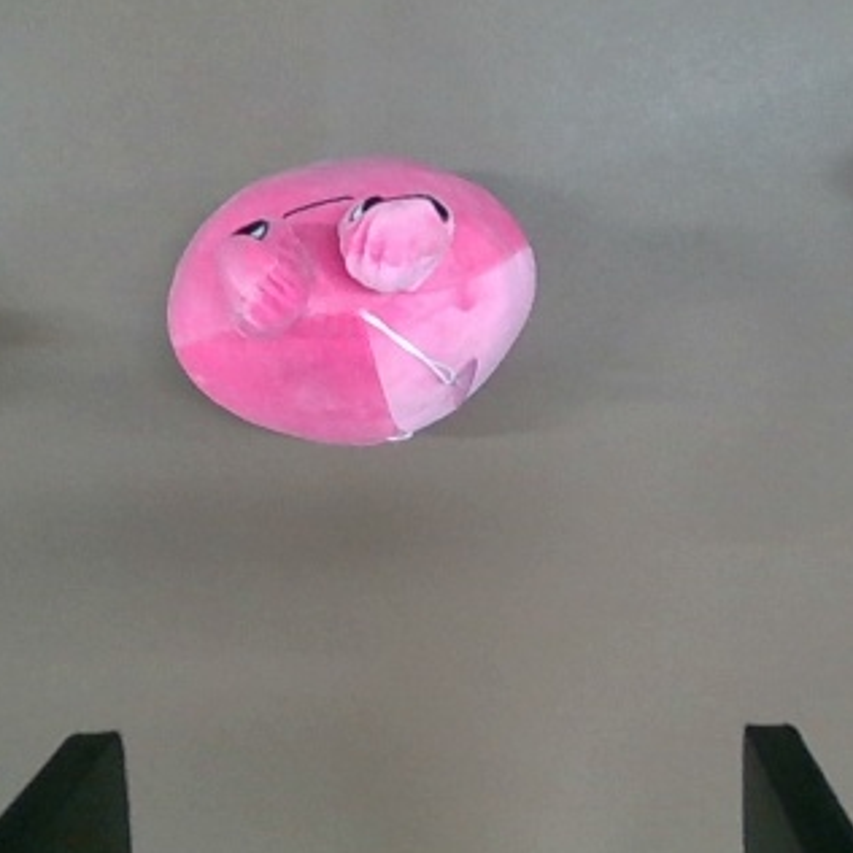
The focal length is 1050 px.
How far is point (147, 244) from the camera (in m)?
0.622
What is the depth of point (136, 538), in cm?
65.1
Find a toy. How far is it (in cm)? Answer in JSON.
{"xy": [352, 295], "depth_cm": 47.3}
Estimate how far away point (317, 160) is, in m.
0.613
